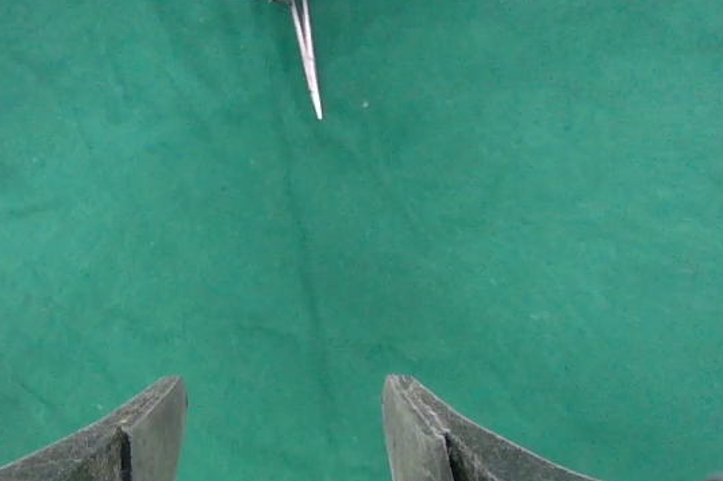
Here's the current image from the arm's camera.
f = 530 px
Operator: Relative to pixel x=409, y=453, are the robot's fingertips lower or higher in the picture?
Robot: higher
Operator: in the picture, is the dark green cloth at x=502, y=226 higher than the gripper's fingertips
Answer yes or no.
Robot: yes
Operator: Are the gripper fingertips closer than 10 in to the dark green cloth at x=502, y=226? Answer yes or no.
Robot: yes
